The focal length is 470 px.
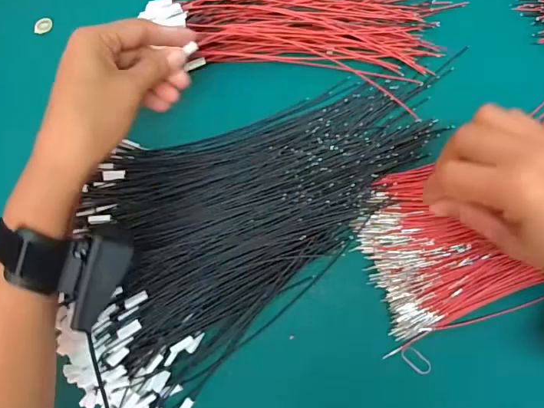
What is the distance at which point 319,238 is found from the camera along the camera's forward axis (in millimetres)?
331

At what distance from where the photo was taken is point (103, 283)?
28.8 centimetres

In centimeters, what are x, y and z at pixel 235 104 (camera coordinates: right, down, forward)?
(-3.2, -8.1, 38.7)

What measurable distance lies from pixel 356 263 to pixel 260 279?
69mm

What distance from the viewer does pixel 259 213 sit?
33.2 centimetres

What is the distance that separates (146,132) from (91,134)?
0.423ft

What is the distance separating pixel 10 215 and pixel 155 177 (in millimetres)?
135

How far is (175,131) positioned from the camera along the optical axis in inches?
15.26

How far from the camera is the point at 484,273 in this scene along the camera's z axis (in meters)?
0.291

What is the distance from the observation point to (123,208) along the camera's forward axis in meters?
0.357

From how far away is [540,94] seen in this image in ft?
1.071

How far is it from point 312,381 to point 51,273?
0.621 ft

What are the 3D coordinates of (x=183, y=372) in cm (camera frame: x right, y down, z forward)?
(-7.0, 12.6, 33.6)

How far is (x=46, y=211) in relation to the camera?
253mm

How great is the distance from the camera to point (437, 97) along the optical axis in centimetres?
34.5

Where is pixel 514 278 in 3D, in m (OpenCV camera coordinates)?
(0.160, 0.053, 0.283)
